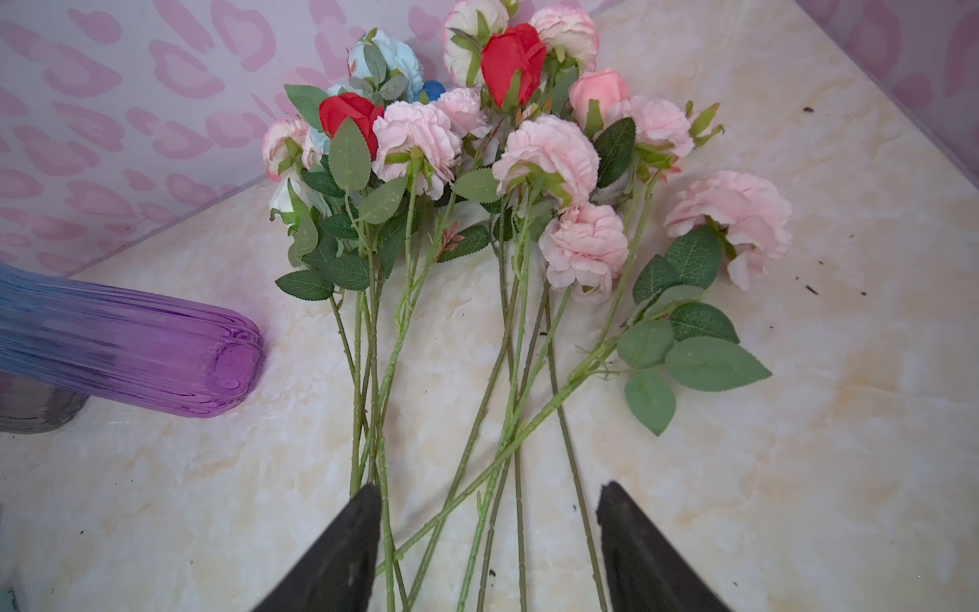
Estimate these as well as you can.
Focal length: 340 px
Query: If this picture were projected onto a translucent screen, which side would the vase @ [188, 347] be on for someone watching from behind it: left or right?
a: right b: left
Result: a: right
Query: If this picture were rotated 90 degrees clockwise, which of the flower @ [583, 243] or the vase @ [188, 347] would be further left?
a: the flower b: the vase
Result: b: the vase
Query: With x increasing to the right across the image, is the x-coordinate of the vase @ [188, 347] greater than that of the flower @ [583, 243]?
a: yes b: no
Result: b: no
